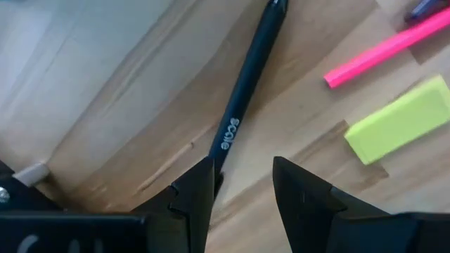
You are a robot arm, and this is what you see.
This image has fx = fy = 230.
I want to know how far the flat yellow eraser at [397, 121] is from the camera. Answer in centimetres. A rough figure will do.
11 cm.
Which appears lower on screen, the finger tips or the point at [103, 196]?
In the camera image, the point at [103, 196] appears lower than the finger tips.
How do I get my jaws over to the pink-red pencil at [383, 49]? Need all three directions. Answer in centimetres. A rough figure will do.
Go 6 cm right, 5 cm up and 1 cm forward.
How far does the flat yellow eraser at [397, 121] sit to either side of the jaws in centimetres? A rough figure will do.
Roughly 8 cm right for the flat yellow eraser at [397, 121].
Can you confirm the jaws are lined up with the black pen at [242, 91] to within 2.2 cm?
No.
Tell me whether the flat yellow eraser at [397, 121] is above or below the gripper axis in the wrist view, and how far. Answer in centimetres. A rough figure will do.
Should be 2 cm up.
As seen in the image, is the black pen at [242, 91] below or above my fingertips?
In the image, the black pen at [242, 91] is above the fingertips.
